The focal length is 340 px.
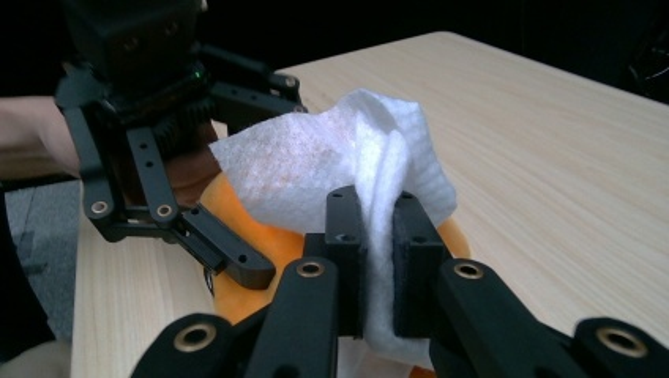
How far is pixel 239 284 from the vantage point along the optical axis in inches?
5.33

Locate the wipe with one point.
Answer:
(316,158)

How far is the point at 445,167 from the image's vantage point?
0.322 m

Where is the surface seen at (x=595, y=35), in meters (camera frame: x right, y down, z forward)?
(1.008, -0.593, 1.312)

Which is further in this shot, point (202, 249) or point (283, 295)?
point (202, 249)

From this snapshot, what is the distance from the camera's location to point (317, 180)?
0.110m

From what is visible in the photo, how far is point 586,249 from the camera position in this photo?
242 millimetres

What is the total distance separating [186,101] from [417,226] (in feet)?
0.535

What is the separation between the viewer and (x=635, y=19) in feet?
4.054

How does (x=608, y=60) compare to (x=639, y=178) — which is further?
(x=608, y=60)

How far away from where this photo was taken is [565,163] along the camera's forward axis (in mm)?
318

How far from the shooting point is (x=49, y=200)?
4.387ft

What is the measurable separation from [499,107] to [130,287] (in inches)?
16.13

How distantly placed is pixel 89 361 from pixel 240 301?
14.2 centimetres

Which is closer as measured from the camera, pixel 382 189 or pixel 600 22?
pixel 382 189

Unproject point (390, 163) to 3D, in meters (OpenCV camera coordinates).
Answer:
(0.016, -0.007, 0.095)

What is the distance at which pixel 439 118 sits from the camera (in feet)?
1.281

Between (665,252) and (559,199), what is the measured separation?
72 millimetres
